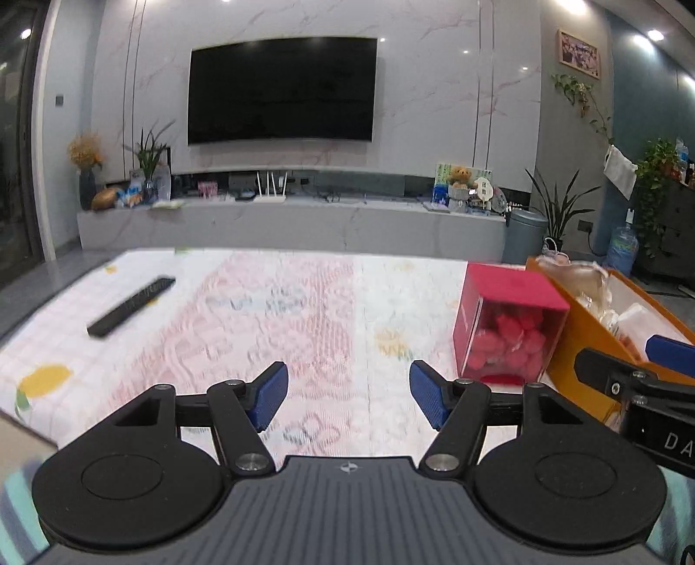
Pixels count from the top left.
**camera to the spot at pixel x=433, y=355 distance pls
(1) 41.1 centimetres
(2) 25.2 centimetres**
1

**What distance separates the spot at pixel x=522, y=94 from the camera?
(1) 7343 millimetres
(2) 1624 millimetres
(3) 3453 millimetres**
2

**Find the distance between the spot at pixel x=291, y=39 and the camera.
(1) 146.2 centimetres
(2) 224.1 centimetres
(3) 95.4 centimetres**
1

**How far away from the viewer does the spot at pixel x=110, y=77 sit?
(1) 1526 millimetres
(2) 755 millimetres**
1

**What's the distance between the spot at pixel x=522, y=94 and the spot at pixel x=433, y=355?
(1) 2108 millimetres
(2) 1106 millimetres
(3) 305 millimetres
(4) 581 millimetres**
1

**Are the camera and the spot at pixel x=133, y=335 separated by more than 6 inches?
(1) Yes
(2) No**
1

